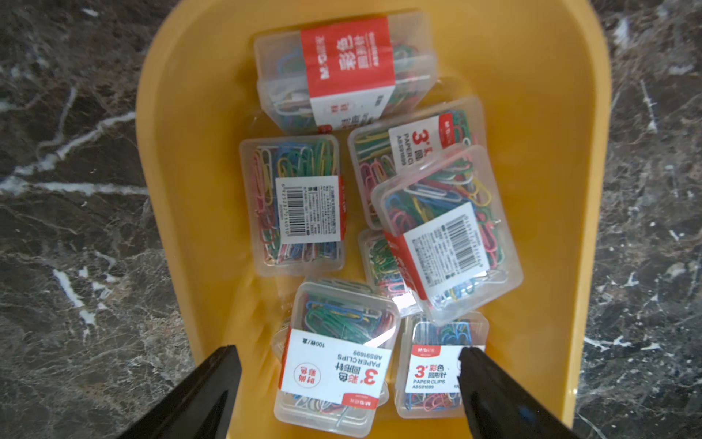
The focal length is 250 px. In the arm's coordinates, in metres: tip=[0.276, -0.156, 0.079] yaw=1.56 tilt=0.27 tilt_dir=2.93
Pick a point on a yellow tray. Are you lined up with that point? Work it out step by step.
Yellow tray: pixel (523, 53)
Where the gripper would land: (345, 322)
Offset right in the picture: about 0.072 m
Offset up in the picture: about 0.110 m
Picture right, in the arm's axes = (cos(yaw), sin(yaw)) = (cos(1.56), sin(1.56)) = (0.011, 1.000)
Picture up, in the arm's axes = (-sin(yaw), cos(yaw)) = (-1.000, 0.011)
Move = offset right * picture right + offset up * picture up = 0.072 * (0.011, 1.000) + 0.110 * (-1.000, 0.011) = (-0.109, 0.073) m
Goal = tip + move = (0.276, -0.156) + (-0.109, 0.073) = (0.167, -0.083) m
Length of the move = sqrt((-0.109)^2 + 0.073^2) = 0.131 m
Lined up (within 0.02 m)? 0.131 >= 0.02, so no
